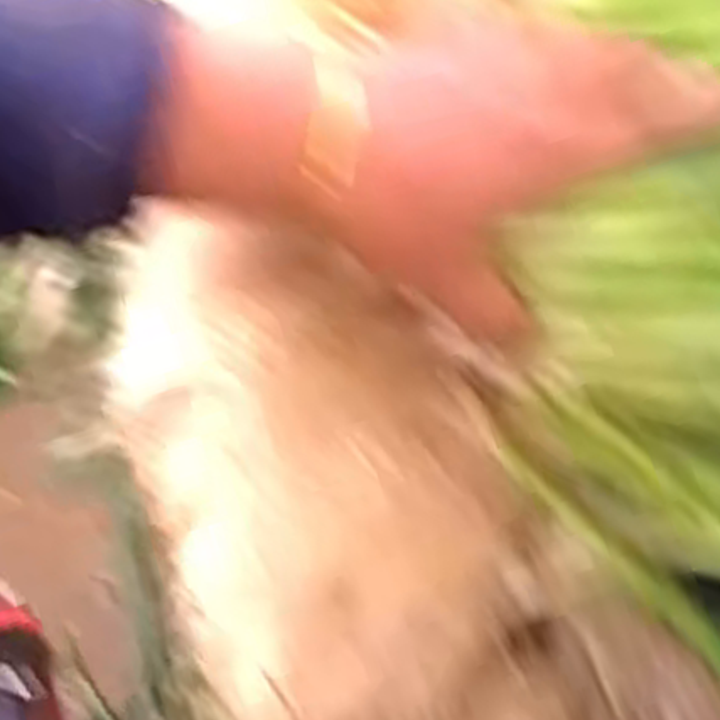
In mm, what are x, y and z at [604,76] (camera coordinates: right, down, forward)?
(87, -101, 468)

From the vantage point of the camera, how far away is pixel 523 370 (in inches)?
20.29

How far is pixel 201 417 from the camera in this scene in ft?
4.22

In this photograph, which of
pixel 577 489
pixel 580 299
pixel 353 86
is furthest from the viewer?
pixel 577 489

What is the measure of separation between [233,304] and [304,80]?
0.12 metres

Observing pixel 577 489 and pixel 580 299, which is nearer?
pixel 580 299

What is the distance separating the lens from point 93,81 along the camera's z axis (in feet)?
1.27

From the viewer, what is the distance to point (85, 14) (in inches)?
15.82

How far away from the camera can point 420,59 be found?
1.486 feet

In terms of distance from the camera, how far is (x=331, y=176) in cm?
42.5

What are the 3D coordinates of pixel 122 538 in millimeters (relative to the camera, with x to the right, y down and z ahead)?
(-256, 191, 1465)

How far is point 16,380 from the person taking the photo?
1.51 meters

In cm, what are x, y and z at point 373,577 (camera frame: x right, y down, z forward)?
(0.6, 9.2, 57.4)

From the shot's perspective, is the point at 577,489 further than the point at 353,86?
Yes

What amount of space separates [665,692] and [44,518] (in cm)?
104.5

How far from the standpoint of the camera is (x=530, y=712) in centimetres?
59.3

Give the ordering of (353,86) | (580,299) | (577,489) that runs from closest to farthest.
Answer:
(353,86)
(580,299)
(577,489)

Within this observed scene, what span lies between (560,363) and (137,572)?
1.03 m

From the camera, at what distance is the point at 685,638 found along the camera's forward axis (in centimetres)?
52.5

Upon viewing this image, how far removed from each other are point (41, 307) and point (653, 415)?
112.8 cm

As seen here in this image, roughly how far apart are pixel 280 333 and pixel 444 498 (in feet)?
0.35

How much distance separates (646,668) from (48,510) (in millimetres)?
1037
